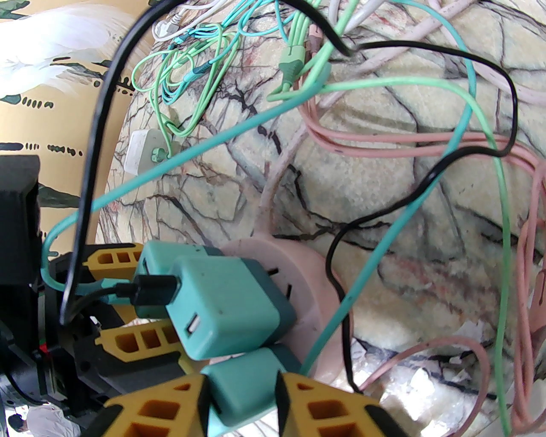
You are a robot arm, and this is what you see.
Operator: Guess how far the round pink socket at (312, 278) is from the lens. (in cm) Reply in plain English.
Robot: The camera is separated from the round pink socket at (312, 278) by 12.5 centimeters.
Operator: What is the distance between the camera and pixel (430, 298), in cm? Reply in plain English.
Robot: The distance between the lens and pixel (430, 298) is 10.2 centimeters.
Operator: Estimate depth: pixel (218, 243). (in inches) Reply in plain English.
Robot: Looking through the camera, pixel (218, 243) is about 8.5 inches away.
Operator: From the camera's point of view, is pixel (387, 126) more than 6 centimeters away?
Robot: yes
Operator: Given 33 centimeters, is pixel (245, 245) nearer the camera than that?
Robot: yes
